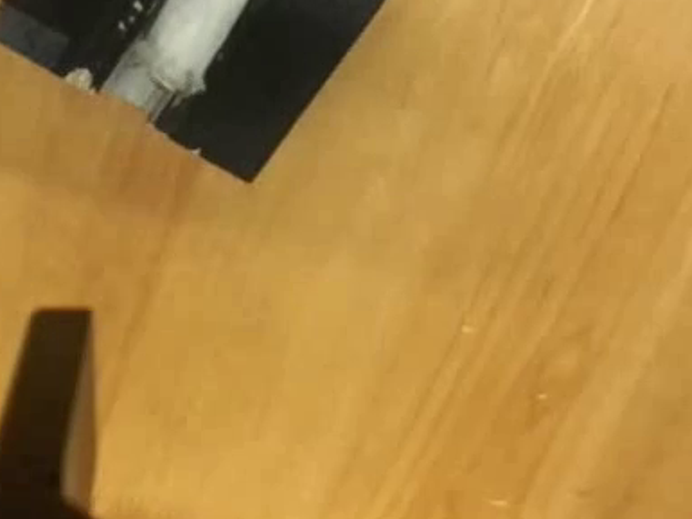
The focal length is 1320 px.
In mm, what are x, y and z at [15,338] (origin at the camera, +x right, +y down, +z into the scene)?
(-92, 22, 361)

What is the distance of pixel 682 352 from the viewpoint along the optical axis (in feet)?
1.371

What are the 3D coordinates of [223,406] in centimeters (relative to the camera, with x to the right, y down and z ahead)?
(-3.6, 4.3, 38.8)

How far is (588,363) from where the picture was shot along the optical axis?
1.349 feet

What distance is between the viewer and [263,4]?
0.275 meters

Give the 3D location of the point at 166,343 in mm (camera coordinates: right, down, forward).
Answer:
(-51, 24, 373)

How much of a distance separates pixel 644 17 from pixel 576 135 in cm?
3.7

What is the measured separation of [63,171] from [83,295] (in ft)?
0.125

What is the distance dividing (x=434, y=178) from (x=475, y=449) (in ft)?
0.310

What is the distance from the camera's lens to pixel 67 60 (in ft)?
0.882

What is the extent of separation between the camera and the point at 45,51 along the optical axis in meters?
0.267

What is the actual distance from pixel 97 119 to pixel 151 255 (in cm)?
4.3

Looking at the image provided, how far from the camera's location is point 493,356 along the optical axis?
1.317 ft

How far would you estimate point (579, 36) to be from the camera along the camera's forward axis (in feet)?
1.186

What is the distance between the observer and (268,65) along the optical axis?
28.0 cm

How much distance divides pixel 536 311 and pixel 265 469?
0.308 ft

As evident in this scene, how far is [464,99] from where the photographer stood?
0.361 meters
